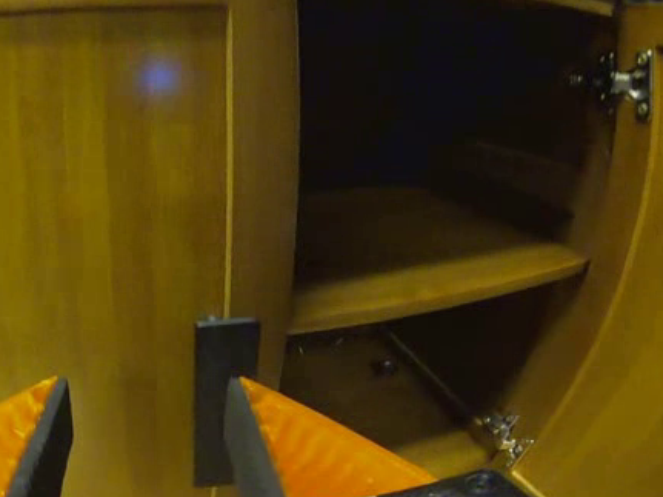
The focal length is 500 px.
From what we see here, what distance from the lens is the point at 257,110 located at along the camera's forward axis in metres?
0.21

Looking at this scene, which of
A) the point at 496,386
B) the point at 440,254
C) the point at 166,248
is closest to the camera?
the point at 166,248

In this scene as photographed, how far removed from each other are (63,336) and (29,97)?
0.14 metres

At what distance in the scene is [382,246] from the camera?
36.1 cm

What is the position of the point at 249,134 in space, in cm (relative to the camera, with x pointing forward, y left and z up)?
(21.5, 3.6, 5.8)

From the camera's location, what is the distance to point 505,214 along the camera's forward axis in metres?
0.44

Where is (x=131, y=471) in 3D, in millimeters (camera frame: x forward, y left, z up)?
(275, 112, -172)

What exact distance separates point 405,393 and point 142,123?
48.2 cm

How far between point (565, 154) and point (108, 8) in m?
0.37

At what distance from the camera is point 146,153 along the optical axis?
19.9 cm

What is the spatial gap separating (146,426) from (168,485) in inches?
2.86

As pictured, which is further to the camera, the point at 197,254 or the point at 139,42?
the point at 197,254

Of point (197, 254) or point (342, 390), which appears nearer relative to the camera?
point (197, 254)

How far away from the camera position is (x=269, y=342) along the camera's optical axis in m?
0.26

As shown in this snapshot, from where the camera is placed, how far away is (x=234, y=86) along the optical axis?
0.20m

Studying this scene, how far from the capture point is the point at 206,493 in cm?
31.1

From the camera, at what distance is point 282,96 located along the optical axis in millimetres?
214

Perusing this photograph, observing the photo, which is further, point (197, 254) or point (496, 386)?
point (496, 386)

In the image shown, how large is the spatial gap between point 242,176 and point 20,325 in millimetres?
138

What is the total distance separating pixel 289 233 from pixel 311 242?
128mm

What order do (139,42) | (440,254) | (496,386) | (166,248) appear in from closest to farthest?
(139,42)
(166,248)
(440,254)
(496,386)

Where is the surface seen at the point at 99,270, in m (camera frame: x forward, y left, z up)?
(0.211, 0.107, -0.014)

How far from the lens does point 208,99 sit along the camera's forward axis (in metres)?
0.20
